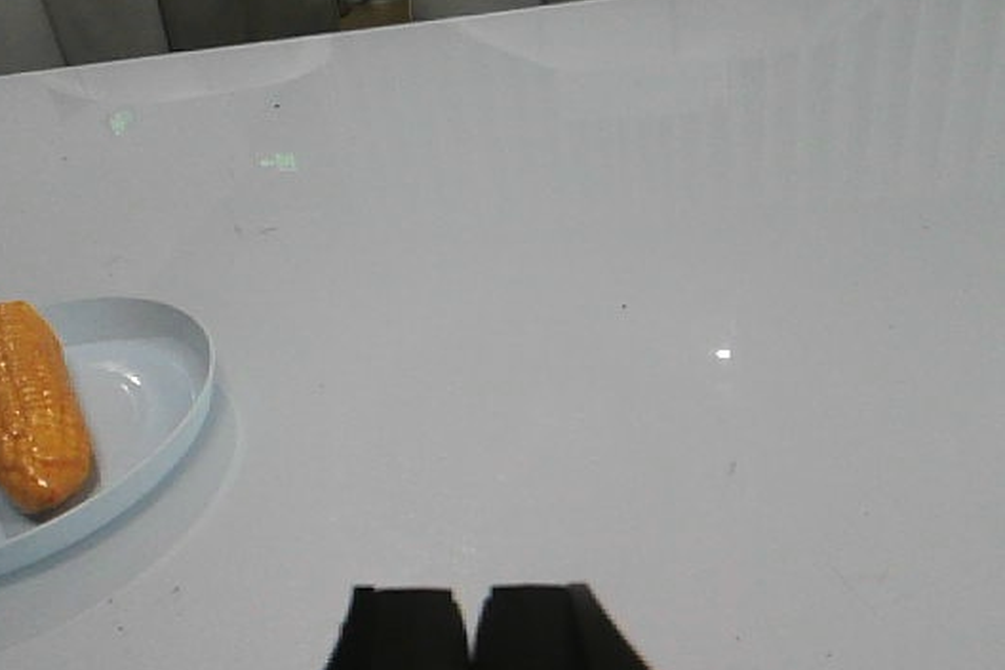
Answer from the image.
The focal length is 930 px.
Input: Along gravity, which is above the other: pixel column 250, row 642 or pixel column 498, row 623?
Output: pixel column 498, row 623
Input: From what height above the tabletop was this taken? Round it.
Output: 9 inches
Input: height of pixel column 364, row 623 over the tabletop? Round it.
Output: 6 inches
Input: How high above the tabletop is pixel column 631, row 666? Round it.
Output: 6 inches
